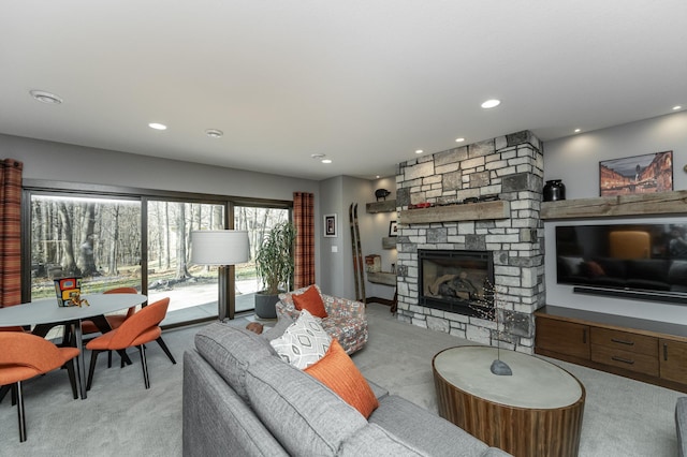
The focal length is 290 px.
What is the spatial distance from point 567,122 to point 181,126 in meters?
3.91

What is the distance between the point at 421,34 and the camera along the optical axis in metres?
1.66

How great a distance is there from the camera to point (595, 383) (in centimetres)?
262

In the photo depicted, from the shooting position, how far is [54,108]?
252cm

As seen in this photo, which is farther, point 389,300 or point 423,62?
point 389,300

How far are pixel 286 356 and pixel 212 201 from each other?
3.72 m

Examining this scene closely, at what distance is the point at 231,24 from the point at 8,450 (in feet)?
9.54

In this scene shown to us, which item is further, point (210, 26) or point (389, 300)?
point (389, 300)

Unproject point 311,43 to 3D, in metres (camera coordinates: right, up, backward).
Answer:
(-0.18, 1.08, -1.71)

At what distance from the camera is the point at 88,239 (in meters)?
3.69

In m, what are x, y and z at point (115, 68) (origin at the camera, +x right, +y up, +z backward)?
(-1.50, 1.05, -1.93)

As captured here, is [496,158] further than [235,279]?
No

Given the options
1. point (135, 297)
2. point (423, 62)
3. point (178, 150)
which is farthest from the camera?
point (178, 150)

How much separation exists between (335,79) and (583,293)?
347 centimetres

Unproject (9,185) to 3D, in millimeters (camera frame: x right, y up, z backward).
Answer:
(-3461, 450, -3053)

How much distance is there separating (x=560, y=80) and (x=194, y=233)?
303cm

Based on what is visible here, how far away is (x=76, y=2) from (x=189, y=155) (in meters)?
2.69

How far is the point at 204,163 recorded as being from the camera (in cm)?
444

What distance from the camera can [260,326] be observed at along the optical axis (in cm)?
244

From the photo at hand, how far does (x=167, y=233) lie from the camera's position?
4.26 metres

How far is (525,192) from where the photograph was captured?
10.7ft

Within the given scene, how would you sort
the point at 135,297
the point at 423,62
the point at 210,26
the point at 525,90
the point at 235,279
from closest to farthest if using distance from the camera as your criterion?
the point at 210,26
the point at 423,62
the point at 525,90
the point at 135,297
the point at 235,279

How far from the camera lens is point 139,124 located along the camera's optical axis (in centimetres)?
290
